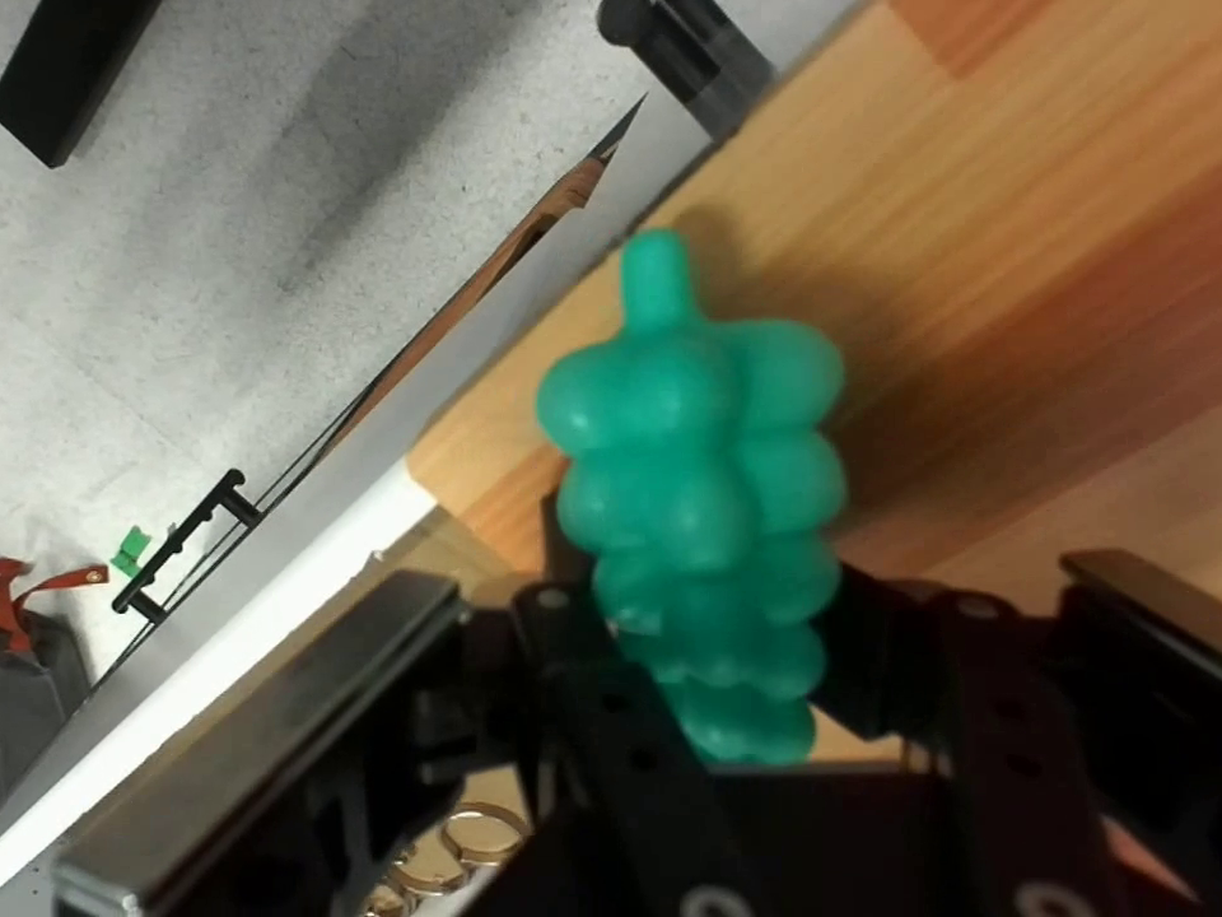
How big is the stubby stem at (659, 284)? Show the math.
Actual size: about 1.4 cm
Opposite edges: (655, 232), (663, 331)
Size in the image = sqrt((663 - 655)^2 + (331 - 232)^2) = 99 px
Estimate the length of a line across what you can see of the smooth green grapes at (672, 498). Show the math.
Actual size: about 4.1 cm
Opposite edges: (557, 501), (845, 495)
Size in the image = sqrt((845 - 557)^2 + (501 - 495)^2) = 288 px
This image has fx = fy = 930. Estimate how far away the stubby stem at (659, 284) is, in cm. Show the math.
Depth = focal length * actual size / size in the image = 930 * 1.4 / 99 = 13.2 cm
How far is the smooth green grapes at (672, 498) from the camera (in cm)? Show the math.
Depth = focal length * actual size / size in the image = 930 * 4.1 / 288 = 13.2 cm
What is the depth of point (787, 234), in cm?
13.7
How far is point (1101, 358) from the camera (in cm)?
13.5
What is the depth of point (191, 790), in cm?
9.3
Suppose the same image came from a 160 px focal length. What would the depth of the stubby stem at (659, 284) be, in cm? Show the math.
Depth = focal length * actual size / size in the image = 160 * 1.4 / 99 = 2.3 cm
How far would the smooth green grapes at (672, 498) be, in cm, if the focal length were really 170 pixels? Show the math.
Depth = focal length * actual size / size in the image = 170 * 4.1 / 288 = 2.4 cm
